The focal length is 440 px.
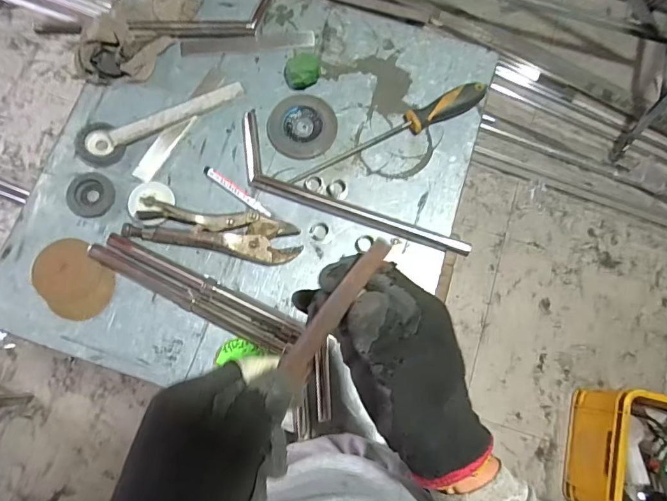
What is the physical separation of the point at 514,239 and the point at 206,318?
1263 mm

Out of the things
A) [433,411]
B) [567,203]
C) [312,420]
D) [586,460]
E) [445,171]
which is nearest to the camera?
[433,411]

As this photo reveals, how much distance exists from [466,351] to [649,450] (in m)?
0.604

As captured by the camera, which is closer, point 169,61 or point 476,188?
point 169,61

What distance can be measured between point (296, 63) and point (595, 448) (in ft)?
4.338

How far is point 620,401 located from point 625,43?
1469 mm

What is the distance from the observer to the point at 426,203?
0.602 metres

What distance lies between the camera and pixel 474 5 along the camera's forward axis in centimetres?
180.5

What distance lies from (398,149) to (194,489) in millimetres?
499

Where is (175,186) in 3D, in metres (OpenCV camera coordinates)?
(-0.214, -0.086, 0.601)

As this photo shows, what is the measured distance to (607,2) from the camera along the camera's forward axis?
1.758m

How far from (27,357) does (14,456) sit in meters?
0.294

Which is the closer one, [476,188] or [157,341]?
[157,341]

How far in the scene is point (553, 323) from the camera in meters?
1.462

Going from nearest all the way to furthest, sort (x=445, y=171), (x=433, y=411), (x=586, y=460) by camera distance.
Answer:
(x=433, y=411) → (x=445, y=171) → (x=586, y=460)

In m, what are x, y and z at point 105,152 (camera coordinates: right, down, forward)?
(-0.310, -0.132, 0.606)

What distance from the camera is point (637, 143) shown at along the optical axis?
5.269 ft

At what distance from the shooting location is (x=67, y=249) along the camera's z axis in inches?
22.28

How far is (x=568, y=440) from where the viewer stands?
1350mm

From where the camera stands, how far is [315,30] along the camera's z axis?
2.197ft

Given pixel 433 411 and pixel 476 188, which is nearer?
pixel 433 411

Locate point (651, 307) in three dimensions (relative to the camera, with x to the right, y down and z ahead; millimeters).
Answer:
(1105, 198, 1504)

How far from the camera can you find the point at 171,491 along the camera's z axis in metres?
0.243
